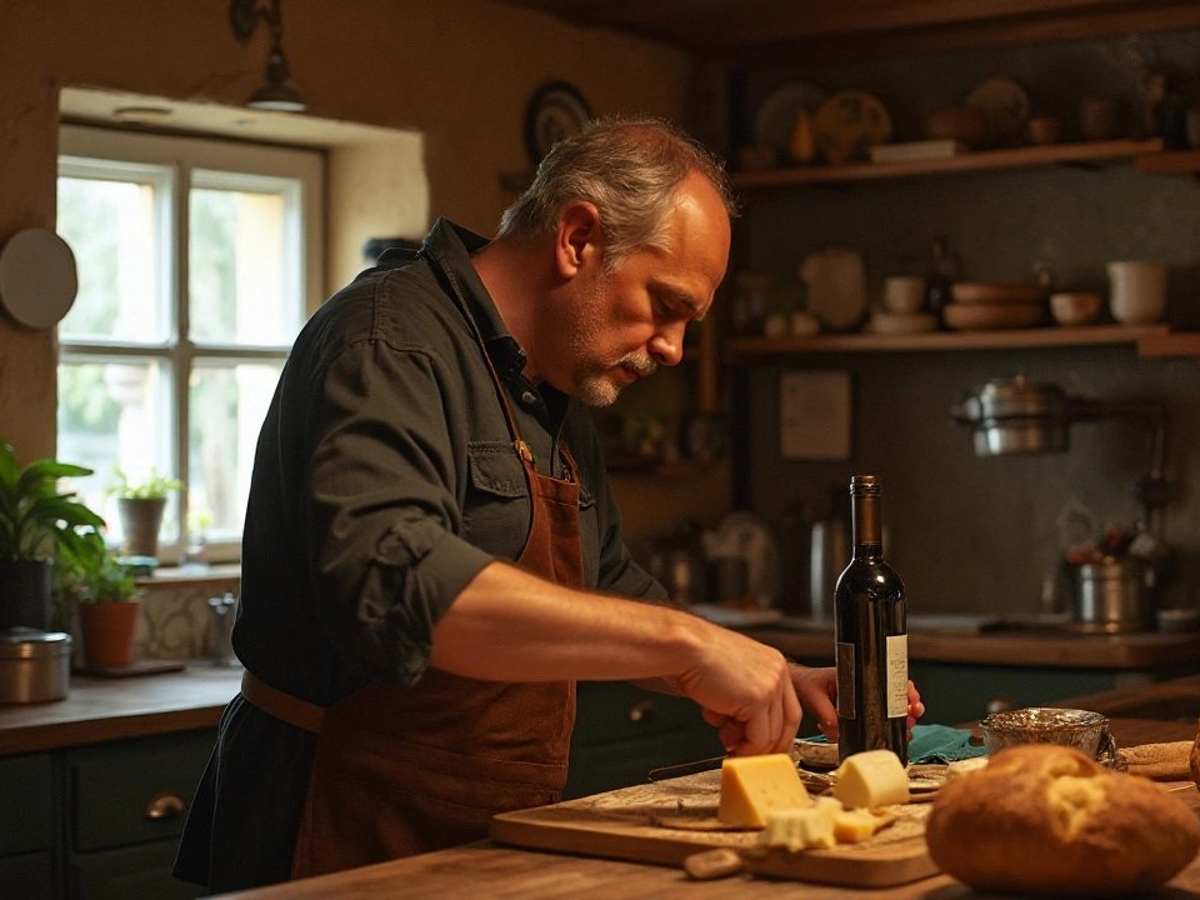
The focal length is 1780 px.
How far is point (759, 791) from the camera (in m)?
1.759
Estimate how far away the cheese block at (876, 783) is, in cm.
175.7
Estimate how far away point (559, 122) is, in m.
4.777
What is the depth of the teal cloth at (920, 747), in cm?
225.2
